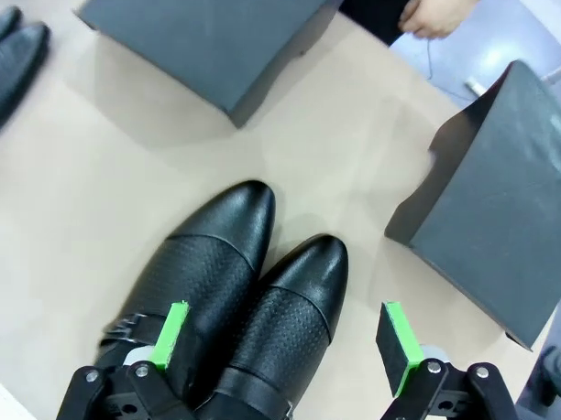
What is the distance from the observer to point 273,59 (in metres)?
0.250

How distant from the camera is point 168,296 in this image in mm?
215

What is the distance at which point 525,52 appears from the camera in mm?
1570

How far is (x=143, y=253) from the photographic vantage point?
279mm

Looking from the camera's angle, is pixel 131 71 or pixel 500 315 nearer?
pixel 500 315

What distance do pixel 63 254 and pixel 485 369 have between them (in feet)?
1.076

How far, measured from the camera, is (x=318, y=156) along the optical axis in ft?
1.041

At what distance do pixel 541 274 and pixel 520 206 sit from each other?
0.077 metres

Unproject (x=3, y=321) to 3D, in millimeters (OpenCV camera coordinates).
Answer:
(-286, 113, 241)

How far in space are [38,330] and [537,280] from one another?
0.494m

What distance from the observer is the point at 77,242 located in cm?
27.1

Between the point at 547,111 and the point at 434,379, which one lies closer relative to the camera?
the point at 434,379

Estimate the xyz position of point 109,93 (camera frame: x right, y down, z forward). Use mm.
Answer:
(-177, -122, 299)

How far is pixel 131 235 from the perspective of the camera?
0.280 metres

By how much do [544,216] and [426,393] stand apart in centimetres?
26.9

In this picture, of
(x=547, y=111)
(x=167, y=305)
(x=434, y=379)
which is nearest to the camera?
(x=434, y=379)

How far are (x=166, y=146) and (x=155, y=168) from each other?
2.4 cm

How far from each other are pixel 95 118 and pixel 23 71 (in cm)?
11.7

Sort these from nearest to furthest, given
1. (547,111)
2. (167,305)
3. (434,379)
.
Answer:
(434,379) → (167,305) → (547,111)

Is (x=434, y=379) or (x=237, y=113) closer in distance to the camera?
(x=434, y=379)

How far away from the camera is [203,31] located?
24.6 centimetres

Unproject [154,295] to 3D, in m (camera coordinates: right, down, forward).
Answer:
(-0.089, 0.060, 0.217)

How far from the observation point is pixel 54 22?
0.996ft
